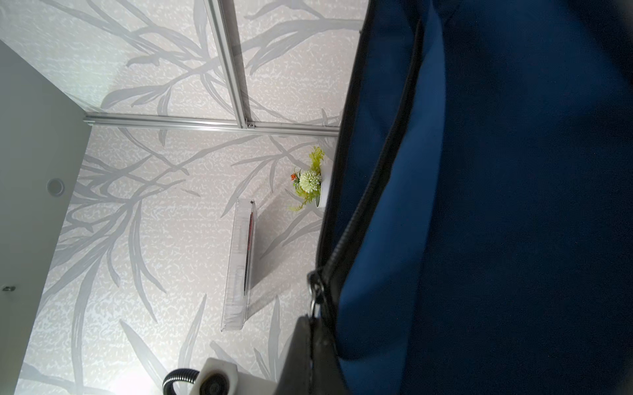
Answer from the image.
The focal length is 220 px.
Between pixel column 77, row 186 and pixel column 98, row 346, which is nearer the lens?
pixel column 98, row 346
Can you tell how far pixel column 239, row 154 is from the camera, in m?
0.858
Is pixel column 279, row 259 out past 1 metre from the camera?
No
